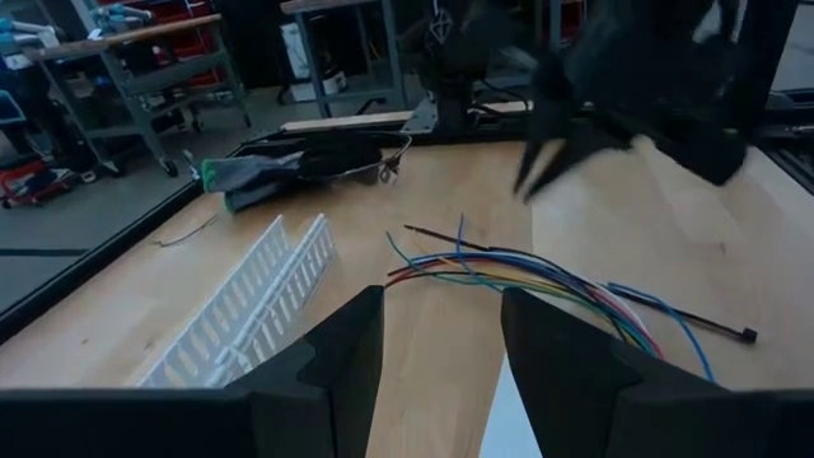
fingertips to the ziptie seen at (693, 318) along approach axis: 146 millimetres
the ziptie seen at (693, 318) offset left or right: 184 millimetres to the right
